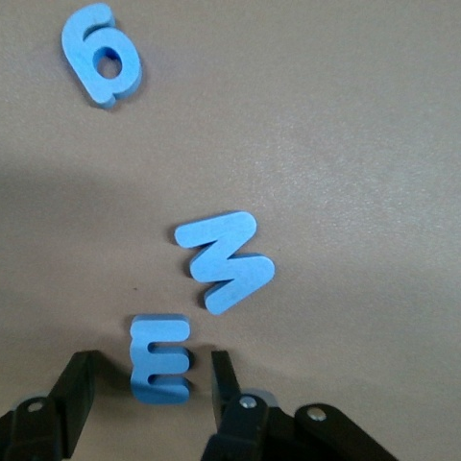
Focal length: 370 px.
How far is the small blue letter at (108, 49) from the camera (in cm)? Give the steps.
Physical size ≈ 2.3 cm
Edges: (75, 71), (128, 37)
Size in pixels = sqrt((128 - 75)^2 + (71 - 37)^2) = 63 px
Depth = focal length * physical size / size in pixels = 370 * 2.3 / 63 = 13.5 cm
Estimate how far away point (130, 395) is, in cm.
15.9
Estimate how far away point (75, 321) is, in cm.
15.5
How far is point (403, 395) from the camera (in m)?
0.164
